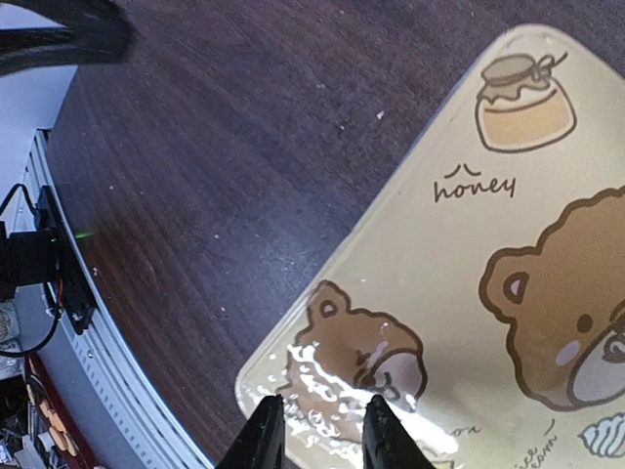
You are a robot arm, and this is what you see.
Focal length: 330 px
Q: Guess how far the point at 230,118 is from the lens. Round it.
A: It's roughly 20 centimeters from the lens.
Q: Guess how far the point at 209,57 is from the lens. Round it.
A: It's roughly 21 centimeters from the lens.
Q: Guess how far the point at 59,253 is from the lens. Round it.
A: It's roughly 30 centimeters from the lens.
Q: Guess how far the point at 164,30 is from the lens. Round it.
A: It's roughly 23 centimeters from the lens.
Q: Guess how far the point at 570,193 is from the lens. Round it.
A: It's roughly 7 centimeters from the lens.
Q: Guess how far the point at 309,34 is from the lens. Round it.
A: It's roughly 18 centimeters from the lens.
